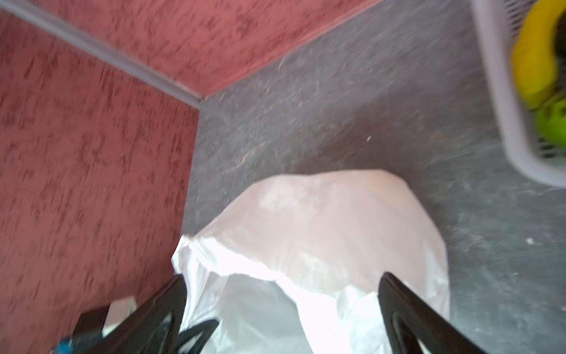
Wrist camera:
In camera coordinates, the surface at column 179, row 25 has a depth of 53.9 cm.
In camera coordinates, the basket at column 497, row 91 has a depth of 20.0 cm.
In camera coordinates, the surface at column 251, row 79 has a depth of 64.8 cm.
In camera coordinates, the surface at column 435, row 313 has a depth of 6.7 cm.
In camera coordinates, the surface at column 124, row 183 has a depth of 66.0 cm.
